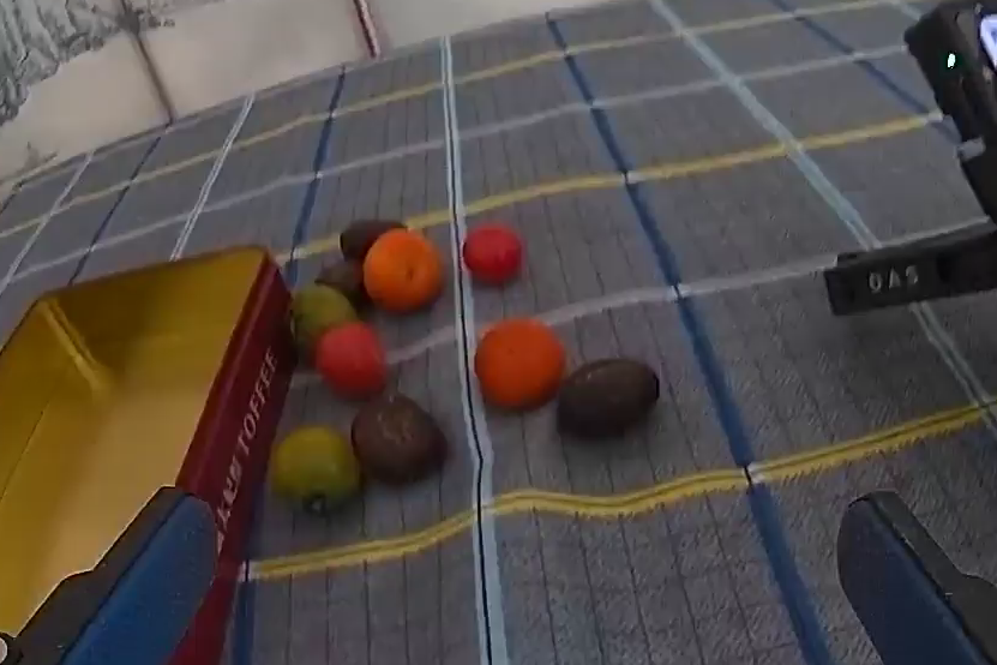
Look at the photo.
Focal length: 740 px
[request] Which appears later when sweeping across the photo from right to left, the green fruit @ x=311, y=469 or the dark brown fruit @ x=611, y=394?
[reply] the green fruit
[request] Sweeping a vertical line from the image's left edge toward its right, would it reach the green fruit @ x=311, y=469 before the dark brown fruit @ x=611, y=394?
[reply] yes
